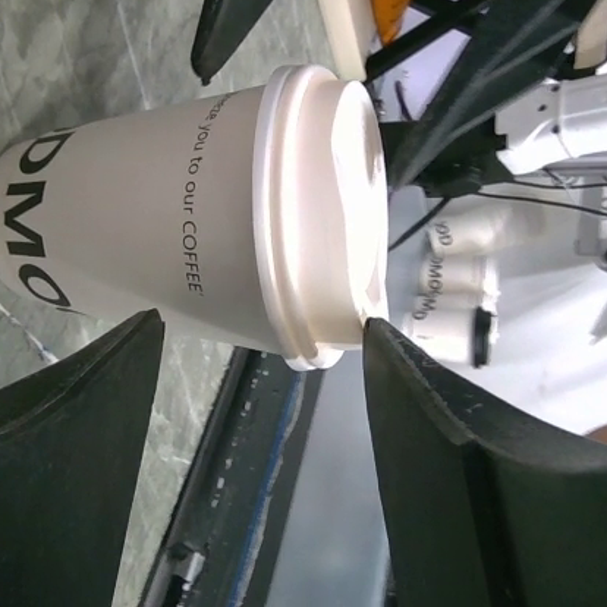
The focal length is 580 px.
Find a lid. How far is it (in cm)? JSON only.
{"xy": [318, 169], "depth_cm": 13.4}
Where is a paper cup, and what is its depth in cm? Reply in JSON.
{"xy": [230, 213], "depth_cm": 13.6}
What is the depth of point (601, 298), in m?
1.23
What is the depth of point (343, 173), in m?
0.14
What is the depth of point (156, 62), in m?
0.28
